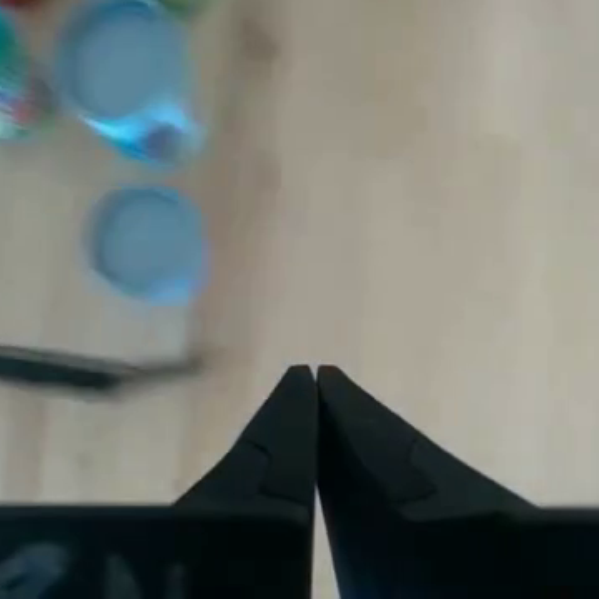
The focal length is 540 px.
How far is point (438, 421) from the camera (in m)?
0.347
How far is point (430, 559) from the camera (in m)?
0.047
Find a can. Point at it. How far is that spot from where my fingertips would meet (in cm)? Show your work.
Where the fingertips would meet: pixel (306, 388), depth ≈ 10.9 cm
Can: pixel (123, 85), depth ≈ 25.5 cm
Ahead = object depth - fingertip depth = 25.5 - 10.9 = 14.6 cm
Right of the fingertips ≈ -7.2 cm
Down from the fingertips ≈ -11.8 cm
Distance = sqrt(ahead^2 + right^2 + down^2) = sqrt(14.6^2 + (-7.2)^2 + (-11.8)^2) = 20.1 cm
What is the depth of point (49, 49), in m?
0.343
